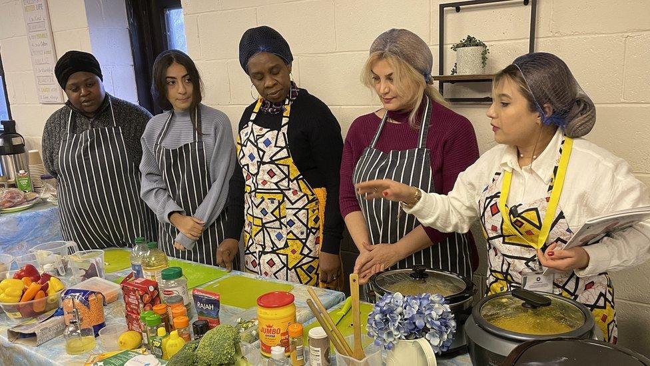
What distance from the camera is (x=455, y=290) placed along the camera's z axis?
46.2 inches

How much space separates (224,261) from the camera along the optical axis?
2.02 meters

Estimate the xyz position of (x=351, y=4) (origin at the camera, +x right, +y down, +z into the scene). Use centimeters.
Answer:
(12, -81, 223)

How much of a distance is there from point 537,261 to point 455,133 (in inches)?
19.6

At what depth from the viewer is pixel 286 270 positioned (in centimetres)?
202

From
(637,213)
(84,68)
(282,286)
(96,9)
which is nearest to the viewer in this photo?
(637,213)

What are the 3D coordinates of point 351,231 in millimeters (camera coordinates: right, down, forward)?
(96, 175, 1790)

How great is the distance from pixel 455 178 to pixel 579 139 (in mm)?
404

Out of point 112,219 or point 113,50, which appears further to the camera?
point 113,50

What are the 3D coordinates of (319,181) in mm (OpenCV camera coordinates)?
(-23, -8, 2008)

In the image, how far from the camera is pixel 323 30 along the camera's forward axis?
7.68 feet

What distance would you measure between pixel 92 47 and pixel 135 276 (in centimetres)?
206

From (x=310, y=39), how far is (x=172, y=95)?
0.72 m

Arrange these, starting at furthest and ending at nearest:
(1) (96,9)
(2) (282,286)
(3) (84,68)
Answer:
(1) (96,9), (3) (84,68), (2) (282,286)

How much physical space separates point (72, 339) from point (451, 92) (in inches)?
64.0

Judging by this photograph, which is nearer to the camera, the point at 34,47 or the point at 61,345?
the point at 61,345

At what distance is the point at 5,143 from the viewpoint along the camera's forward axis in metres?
3.45

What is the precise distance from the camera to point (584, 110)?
126 centimetres

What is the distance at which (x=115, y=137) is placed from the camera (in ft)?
7.98

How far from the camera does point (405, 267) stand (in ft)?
5.73

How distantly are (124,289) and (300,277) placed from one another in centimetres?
77

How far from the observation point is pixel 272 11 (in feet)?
8.17

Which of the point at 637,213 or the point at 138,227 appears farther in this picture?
the point at 138,227
